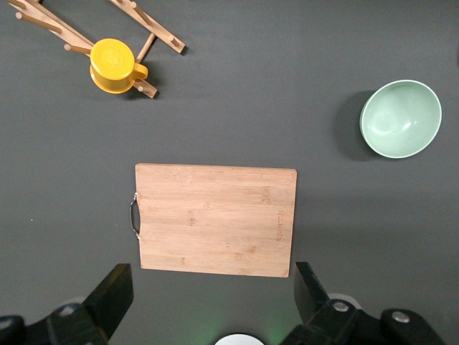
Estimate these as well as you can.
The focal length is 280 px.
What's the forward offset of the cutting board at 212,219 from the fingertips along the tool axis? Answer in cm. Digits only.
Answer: 42.2
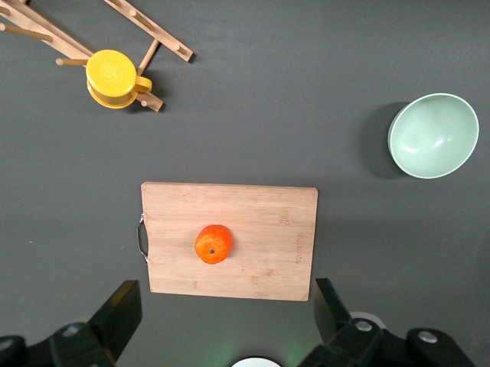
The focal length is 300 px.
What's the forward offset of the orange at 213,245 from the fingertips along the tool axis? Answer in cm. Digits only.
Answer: 35.8
